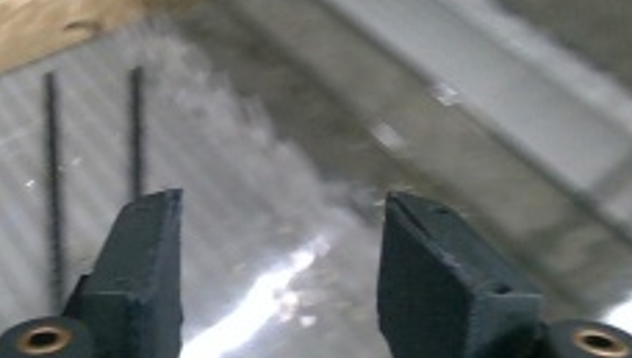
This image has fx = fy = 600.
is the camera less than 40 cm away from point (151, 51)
Yes
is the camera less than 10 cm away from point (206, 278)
No
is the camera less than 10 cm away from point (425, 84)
No
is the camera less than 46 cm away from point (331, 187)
Yes
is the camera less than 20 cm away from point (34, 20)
No
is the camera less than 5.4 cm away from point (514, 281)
No
